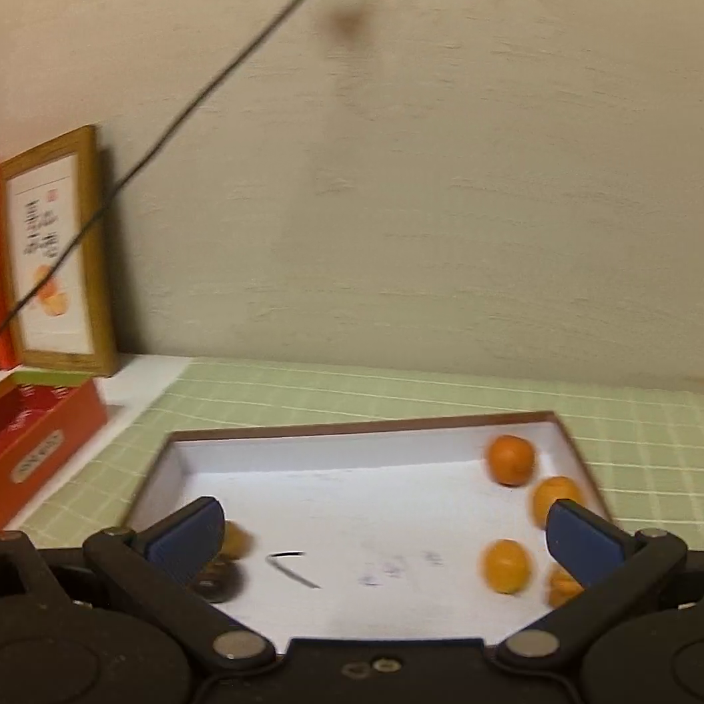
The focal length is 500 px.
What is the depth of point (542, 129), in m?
0.433
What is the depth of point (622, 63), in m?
0.376
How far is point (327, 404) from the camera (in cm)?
50.9
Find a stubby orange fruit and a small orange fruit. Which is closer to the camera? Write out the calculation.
Stubby orange fruit: pixel (505, 562), depth ~ 28.7 cm
Small orange fruit: pixel (512, 457), depth ~ 37.0 cm
Compare the depths: 28.7 < 37.0
Closer to the camera: stubby orange fruit
